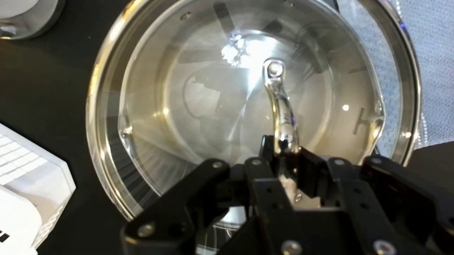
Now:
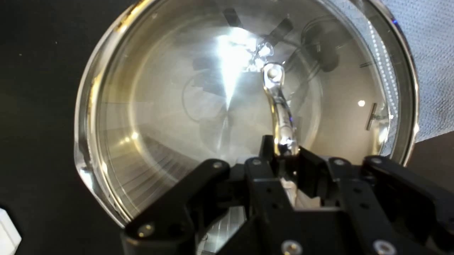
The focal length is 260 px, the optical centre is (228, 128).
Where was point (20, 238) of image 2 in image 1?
[75, 187]
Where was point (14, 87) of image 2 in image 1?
[82, 63]
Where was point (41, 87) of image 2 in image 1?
hidden
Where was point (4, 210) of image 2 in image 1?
[65, 162]
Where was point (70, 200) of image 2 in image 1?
hidden
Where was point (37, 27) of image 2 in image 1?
[103, 15]
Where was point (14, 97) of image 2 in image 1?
[81, 71]
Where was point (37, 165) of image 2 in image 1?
hidden
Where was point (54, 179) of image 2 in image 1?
hidden
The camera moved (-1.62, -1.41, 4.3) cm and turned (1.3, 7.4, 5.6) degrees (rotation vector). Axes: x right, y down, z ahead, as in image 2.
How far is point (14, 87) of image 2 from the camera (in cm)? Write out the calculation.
Same point in image 1: (82, 63)
Lens distortion: small
Corrected for the turn = (82, 63) rotated by (-1.3, -7.4, -5.6) degrees = (29, 81)
Parallax in x = 29 - 14 = 15 px
Pixels from centre = 29 - 228 = -199 px
Depth = (focal length * move right - pixels from centre * move ahead) / parallax = (260 * (-1.62) - (-199) * 4.3) / 15 = (-421.2 - (-855.7)) / 15 = 434.5 / 15 = 29.0 cm
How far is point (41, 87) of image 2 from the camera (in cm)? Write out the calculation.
Same point in image 1: hidden, so can't triangulate
Depth by eye: about 29.8 cm
